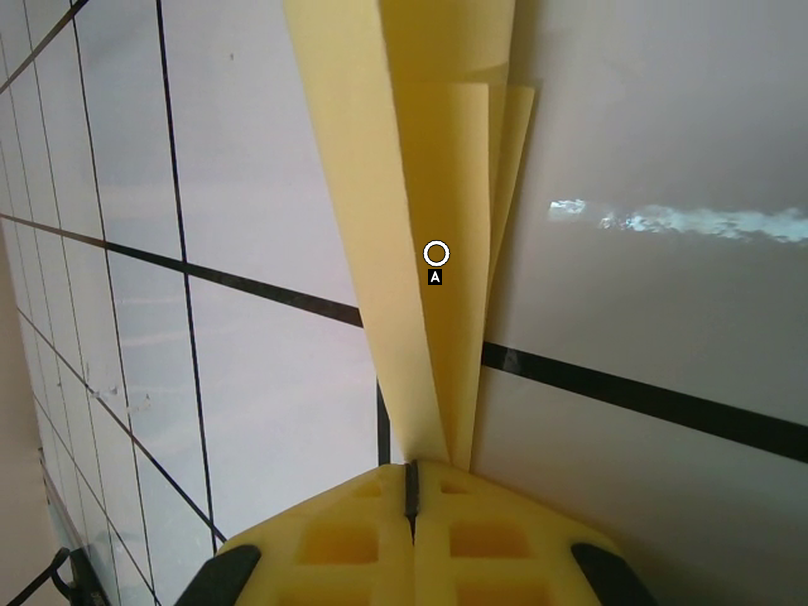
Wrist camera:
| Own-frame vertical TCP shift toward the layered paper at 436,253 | up |
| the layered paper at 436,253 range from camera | 7 cm |
